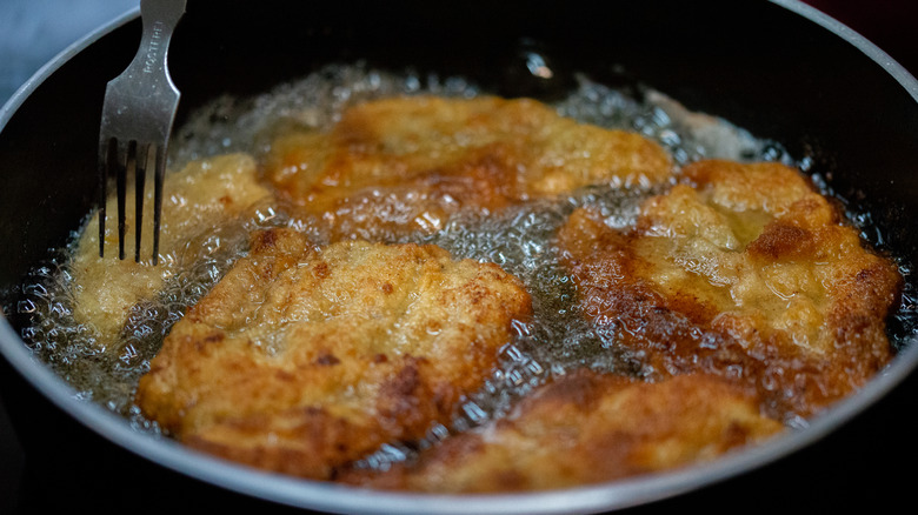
Input: Tell me the distance from the viewpoint to the fork tines at <120, 172>. Report lengths in inches. No need to be exact. Digits only.
Output: 17
Input: Range to pixel <454, 176>? Report lengths in inches. No need to be exact. Digits only.
Output: 20
Input: please estimate depth for the fried cutlet at <585, 436>
Report lengths in inches. No need to be exact. Digits only.
Output: 15
Input: whether pixel <889, 164> is farther from the viewer than pixel <178, 352>
Write 1 for yes and 0 for no.
Output: 1
